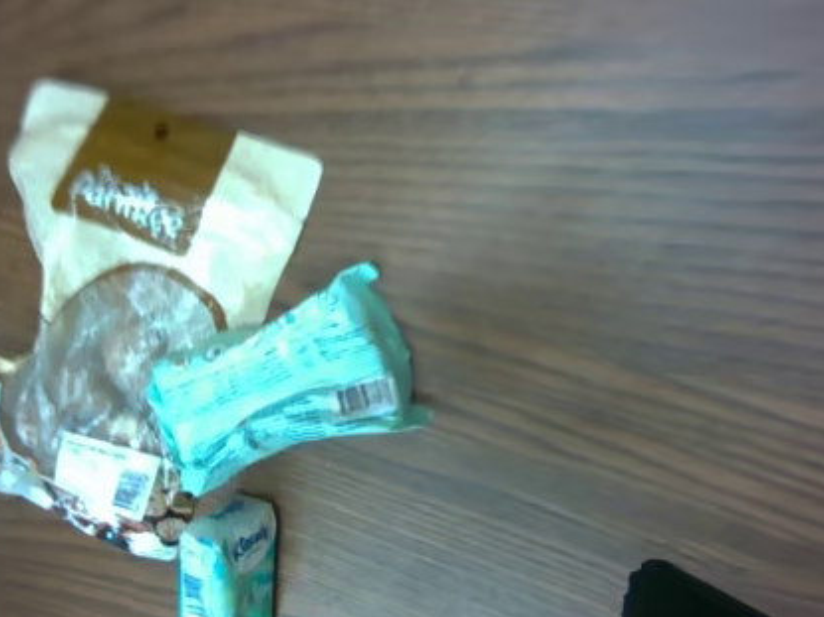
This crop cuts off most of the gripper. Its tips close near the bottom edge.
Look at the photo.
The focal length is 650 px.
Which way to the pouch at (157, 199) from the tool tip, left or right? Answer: left
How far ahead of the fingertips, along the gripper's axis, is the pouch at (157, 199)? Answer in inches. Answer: 9
